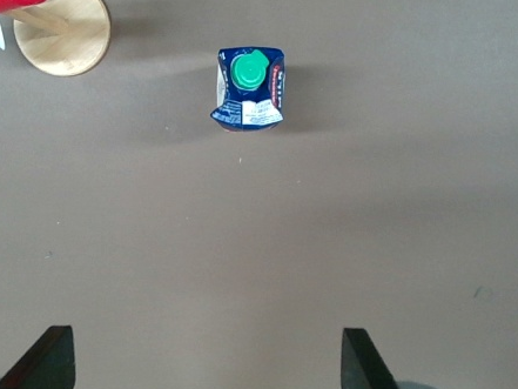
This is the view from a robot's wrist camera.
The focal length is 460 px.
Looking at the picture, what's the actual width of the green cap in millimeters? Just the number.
31
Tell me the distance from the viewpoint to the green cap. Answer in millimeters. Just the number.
418
